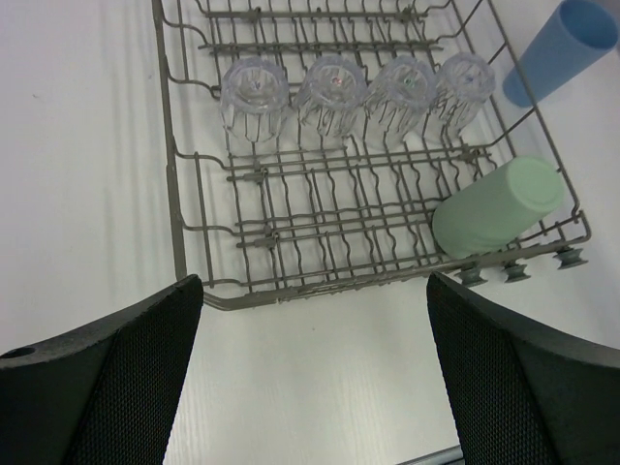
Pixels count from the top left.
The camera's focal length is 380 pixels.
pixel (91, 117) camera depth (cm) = 44.4
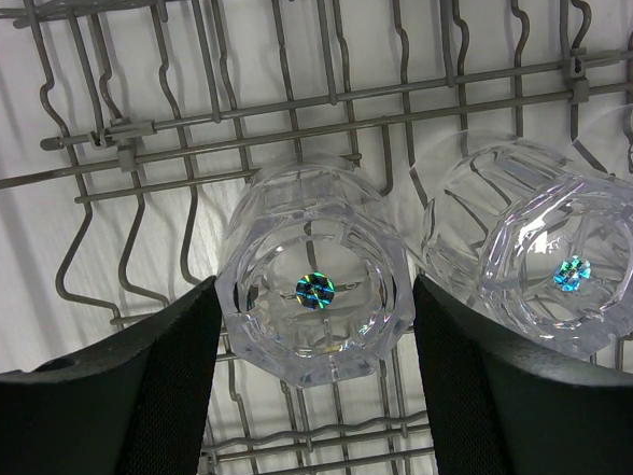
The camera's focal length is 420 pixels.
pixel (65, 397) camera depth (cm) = 5.8
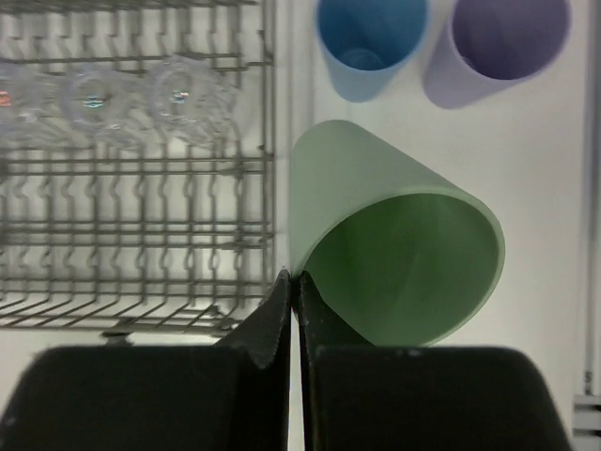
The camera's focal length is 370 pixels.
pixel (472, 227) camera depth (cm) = 15.4
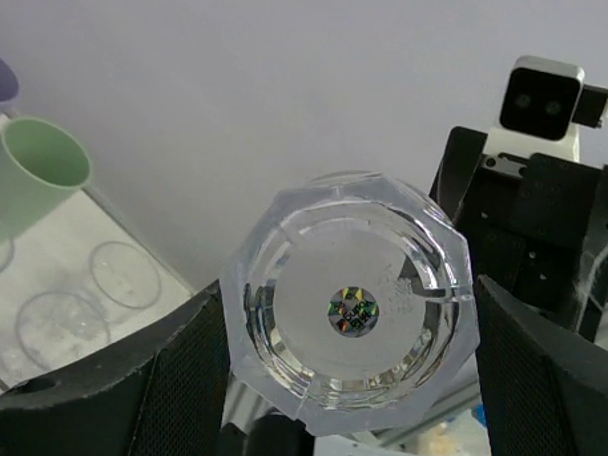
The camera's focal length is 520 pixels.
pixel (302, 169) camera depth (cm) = 72.6
